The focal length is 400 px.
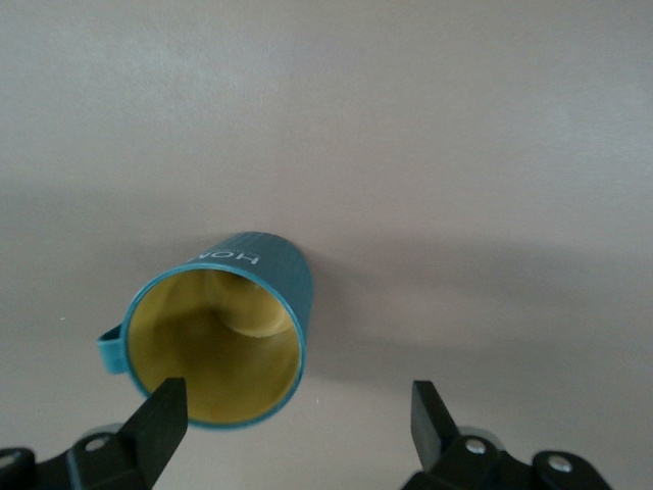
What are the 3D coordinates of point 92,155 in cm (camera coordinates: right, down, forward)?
(-15.4, -5.9, 25.4)

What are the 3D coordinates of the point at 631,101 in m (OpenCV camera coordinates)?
(0.182, -0.087, 0.236)

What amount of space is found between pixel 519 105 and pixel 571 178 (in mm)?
57

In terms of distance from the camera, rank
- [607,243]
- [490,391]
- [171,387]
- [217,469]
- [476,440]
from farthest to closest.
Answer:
[217,469] → [490,391] → [607,243] → [171,387] → [476,440]

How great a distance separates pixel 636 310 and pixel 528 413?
10.2 centimetres

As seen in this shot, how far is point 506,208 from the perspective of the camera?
252 millimetres

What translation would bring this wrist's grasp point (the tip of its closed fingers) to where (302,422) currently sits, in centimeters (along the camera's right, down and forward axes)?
(-0.9, 7.0, 12.7)

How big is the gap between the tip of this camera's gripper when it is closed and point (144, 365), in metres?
0.08

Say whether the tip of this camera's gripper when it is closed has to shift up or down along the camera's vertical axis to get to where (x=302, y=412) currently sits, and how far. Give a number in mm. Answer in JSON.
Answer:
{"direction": "down", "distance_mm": 63}

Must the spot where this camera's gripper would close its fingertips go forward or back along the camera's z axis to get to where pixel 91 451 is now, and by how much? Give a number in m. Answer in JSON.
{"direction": "back", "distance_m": 0.061}

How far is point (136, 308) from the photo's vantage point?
179mm

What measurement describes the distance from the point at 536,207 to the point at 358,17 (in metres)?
0.16

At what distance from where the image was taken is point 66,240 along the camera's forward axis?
267 mm

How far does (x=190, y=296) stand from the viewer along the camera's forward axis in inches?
9.77

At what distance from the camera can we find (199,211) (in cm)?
26.0

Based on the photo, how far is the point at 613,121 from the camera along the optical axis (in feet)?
0.78

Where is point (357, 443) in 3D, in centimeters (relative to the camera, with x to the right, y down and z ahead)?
(2.1, 14.7, 29.4)

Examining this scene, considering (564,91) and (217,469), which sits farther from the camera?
(217,469)

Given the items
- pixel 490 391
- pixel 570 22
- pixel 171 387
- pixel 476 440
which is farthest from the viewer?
pixel 490 391

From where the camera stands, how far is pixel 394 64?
236 mm

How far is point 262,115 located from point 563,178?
0.633 feet

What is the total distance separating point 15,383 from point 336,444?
0.800ft

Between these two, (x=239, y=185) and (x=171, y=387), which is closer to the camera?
(x=171, y=387)

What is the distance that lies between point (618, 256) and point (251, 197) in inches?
9.58

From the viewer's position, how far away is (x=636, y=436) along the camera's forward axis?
11.19 inches

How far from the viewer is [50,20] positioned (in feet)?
0.78

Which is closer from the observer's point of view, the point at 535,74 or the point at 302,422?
the point at 535,74
